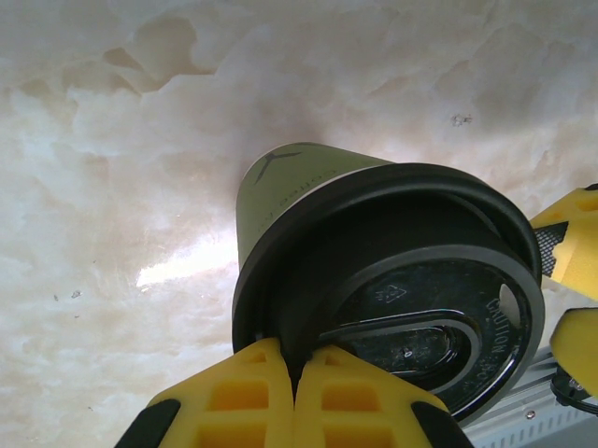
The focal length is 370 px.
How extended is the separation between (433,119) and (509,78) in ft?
0.17

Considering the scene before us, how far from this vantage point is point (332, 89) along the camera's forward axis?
18.5 cm

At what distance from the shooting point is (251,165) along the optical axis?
0.622ft

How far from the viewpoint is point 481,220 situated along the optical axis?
0.291ft

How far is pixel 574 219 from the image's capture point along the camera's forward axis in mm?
131

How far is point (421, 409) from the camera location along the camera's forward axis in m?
0.06

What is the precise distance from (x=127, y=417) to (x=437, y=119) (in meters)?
0.26

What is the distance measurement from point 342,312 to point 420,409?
26 mm

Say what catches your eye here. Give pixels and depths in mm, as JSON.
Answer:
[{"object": "round black lid", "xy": [411, 308], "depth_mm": 86}]

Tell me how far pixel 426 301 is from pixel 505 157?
0.18m

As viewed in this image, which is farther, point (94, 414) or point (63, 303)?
point (94, 414)

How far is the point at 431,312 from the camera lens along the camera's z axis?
0.287ft

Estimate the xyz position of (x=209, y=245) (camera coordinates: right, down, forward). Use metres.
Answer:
(-0.045, 0.010, 0.201)

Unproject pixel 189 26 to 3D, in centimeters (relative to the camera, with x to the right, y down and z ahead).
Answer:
(-4.5, -8.7, 15.9)

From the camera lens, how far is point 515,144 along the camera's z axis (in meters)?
0.23

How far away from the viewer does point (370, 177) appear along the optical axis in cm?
8.1

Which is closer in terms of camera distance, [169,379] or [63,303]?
[63,303]

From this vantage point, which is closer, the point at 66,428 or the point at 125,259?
the point at 125,259
